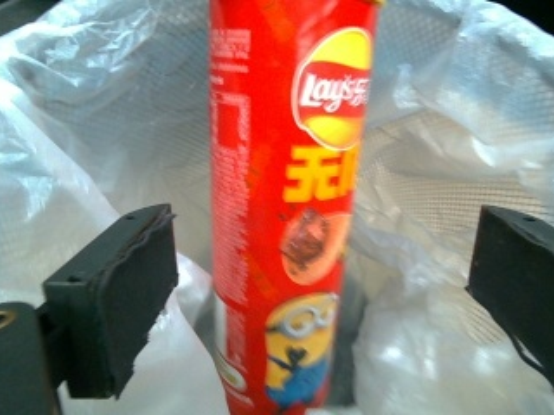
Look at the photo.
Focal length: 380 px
Operator: Let me know the depth of the point at (497, 201). No need to be exact.
Robot: 17 cm
Operator: The point at (52, 237) or the point at (487, 187): which one is farther away from the camera?
Robot: the point at (487, 187)
Operator: Which is nearer to us in this shot, the point at (547, 163) or the point at (26, 242)?
Robot: the point at (26, 242)
Operator: What's the z-distance of the point at (459, 201) from the camera? No need to be exact.
Robot: 19 cm
Operator: Find the real distance, not the image one, between the point at (141, 92) and the point at (26, 242). No need to be exact.
Robot: 8 cm
Operator: Could you estimate how far the point at (141, 92) is from the camera? No need to be exact.
Robot: 17 cm
